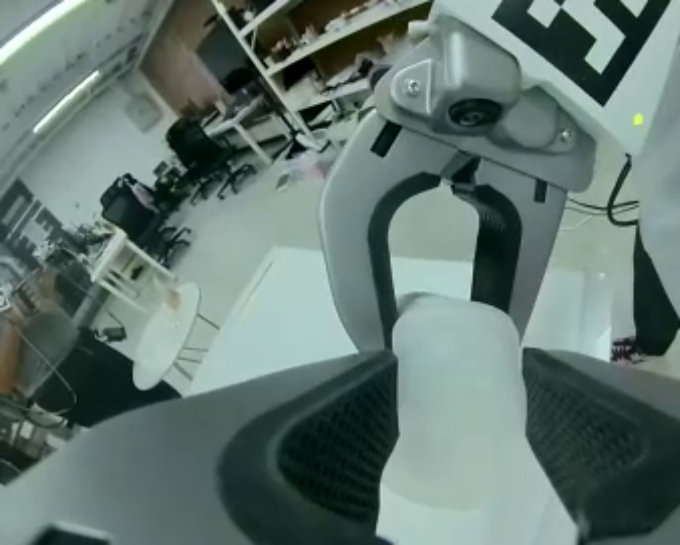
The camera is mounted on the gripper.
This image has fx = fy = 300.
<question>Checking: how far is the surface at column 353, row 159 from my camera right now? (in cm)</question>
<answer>~12.7cm</answer>
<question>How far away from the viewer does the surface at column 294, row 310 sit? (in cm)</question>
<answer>~70.6cm</answer>
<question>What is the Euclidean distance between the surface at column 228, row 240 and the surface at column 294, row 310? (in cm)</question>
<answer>~330.2cm</answer>
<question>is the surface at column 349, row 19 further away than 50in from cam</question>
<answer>Yes</answer>
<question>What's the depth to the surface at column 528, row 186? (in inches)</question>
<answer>~4.7in</answer>
